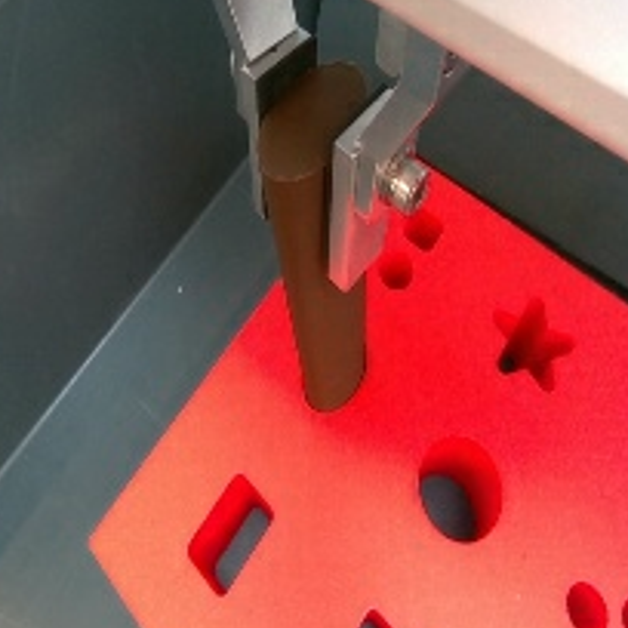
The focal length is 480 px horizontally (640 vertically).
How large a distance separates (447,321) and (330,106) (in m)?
0.136

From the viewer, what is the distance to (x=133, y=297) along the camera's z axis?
0.313 m

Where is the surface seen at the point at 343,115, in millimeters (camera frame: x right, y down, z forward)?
(7, -39, 125)

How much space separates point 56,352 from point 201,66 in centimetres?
16.2

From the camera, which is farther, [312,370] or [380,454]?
[380,454]

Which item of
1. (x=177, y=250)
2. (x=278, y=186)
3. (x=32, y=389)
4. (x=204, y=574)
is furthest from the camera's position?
(x=177, y=250)

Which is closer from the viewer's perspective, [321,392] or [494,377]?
[321,392]

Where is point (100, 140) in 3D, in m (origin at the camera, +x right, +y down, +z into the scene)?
(-0.122, -0.075, 0.269)

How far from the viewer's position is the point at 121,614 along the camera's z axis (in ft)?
0.792

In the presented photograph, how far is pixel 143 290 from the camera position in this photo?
12.44 inches

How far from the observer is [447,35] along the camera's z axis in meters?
0.078

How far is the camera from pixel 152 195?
0.304m

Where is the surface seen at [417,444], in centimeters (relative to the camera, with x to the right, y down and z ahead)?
(4.6, 4.4, 21.8)

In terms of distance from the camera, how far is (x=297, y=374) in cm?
23.5

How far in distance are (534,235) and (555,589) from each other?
6.85 inches

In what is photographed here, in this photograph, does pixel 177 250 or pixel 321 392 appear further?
pixel 177 250

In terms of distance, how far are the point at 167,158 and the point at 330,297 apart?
191mm

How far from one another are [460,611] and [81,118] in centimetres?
26.0

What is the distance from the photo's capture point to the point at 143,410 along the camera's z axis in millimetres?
284

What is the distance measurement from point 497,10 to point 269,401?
178 millimetres

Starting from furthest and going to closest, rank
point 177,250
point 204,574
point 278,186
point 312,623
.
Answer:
point 177,250
point 204,574
point 312,623
point 278,186

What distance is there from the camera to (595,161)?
286 millimetres

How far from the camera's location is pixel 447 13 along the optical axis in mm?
76
